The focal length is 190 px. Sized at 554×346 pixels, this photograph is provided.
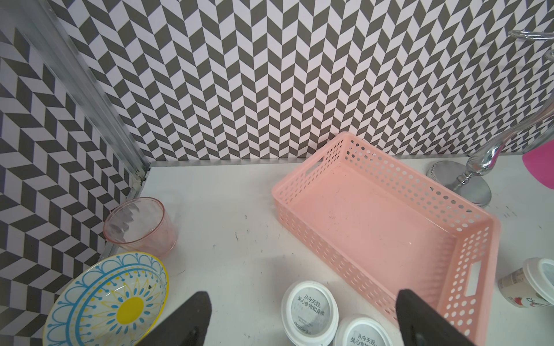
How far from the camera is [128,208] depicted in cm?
31.0

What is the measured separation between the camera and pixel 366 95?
1.418 feet

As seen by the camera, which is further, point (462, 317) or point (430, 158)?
point (430, 158)

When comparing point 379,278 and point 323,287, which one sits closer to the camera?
point 323,287

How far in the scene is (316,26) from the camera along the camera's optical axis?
0.332 metres

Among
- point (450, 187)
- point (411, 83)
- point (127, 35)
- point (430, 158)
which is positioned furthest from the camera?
point (430, 158)

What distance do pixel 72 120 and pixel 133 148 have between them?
4.42 inches

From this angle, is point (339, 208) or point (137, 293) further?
point (339, 208)

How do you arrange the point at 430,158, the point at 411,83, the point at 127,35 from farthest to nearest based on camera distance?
1. the point at 430,158
2. the point at 411,83
3. the point at 127,35

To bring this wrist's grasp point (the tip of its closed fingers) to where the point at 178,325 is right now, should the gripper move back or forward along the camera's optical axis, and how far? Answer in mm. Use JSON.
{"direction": "back", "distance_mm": 25}

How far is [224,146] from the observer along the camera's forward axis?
1.556 ft

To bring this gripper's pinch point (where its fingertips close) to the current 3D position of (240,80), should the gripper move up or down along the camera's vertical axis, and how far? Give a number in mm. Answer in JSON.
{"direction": "up", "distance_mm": 235}

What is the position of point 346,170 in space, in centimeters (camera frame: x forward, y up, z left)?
(50.7, 2.8, -15.0)

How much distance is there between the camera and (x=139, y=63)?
33.5 centimetres

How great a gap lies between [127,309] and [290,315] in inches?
9.19

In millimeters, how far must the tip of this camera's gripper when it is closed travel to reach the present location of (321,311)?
181

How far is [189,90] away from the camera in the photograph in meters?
0.375

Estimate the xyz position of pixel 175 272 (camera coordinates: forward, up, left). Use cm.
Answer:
(31.5, -13.8, 18.6)

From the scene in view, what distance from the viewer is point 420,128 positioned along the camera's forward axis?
0.518 metres

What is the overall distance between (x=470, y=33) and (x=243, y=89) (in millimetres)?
446

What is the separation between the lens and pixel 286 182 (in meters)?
0.362

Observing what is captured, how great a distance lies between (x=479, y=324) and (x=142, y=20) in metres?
0.622

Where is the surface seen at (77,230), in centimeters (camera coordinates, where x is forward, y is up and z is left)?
(32.5, -7.6, 35.6)

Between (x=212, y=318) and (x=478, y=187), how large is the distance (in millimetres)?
658

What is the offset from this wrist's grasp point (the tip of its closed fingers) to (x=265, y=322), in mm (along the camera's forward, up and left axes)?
(192, -144, 36)

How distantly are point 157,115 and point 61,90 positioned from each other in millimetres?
129

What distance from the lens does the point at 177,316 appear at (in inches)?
2.89
